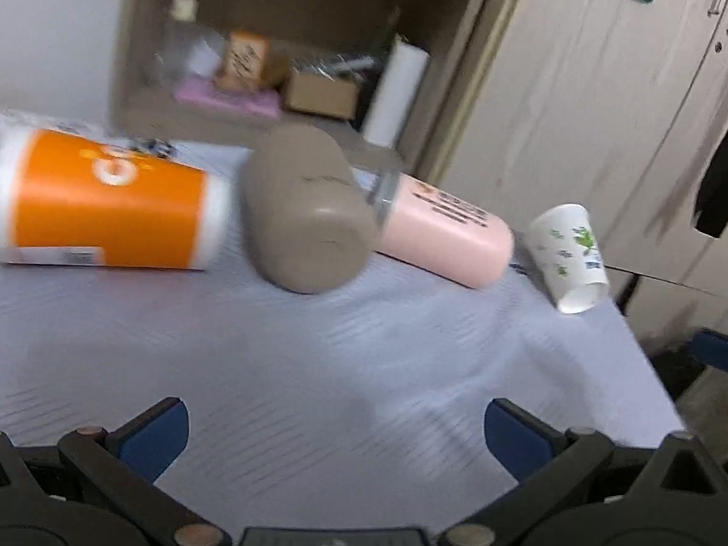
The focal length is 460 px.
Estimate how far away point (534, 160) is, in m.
0.67
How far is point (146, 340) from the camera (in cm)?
23.0
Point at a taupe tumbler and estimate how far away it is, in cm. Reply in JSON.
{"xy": [307, 220], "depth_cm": 25.2}
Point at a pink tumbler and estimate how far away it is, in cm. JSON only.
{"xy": [441, 230], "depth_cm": 32.5}
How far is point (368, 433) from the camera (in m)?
0.23
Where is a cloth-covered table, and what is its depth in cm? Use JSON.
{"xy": [263, 370], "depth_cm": 24.0}
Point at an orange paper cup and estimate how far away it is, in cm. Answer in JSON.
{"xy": [102, 209], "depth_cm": 22.0}
